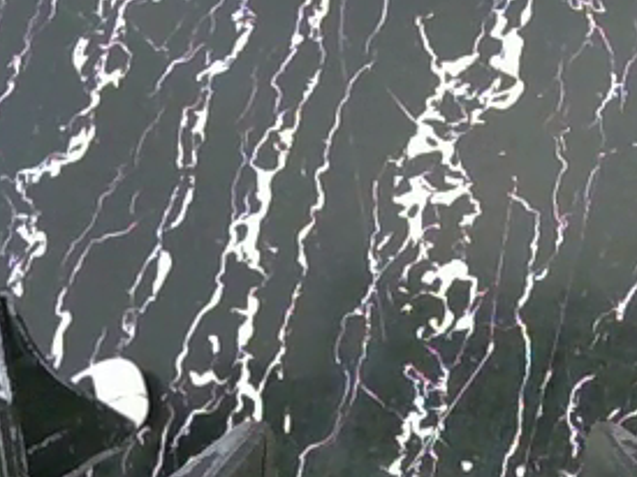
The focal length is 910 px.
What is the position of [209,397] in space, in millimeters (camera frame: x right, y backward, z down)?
(-60, -508, 88)

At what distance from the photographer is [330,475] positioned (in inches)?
18.03

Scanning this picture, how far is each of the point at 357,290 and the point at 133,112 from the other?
21.9 cm

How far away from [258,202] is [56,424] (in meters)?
0.177

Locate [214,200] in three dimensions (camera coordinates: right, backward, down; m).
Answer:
(-0.061, -0.563, -0.022)

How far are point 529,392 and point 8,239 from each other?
0.366 meters

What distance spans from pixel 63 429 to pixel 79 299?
0.142 metres

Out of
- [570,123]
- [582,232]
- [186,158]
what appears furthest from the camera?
[186,158]

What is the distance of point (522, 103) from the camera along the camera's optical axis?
50.1 centimetres

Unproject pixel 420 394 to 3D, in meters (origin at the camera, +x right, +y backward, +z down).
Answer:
(0.052, -0.455, 0.080)

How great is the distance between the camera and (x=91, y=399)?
0.459m

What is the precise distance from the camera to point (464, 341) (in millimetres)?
457

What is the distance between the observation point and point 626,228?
17.51 inches

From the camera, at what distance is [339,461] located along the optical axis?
45.9cm

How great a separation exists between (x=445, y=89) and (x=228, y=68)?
0.500 feet

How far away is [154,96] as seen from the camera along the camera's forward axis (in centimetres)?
62.1

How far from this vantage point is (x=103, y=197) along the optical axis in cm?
60.2

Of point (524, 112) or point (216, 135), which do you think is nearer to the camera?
point (524, 112)

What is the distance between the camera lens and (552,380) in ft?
1.408

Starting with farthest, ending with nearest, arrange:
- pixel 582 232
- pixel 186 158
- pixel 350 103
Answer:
pixel 186 158
pixel 350 103
pixel 582 232

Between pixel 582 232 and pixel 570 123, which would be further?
pixel 570 123

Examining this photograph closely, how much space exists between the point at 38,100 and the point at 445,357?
364 mm

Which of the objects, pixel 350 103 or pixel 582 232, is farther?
pixel 350 103
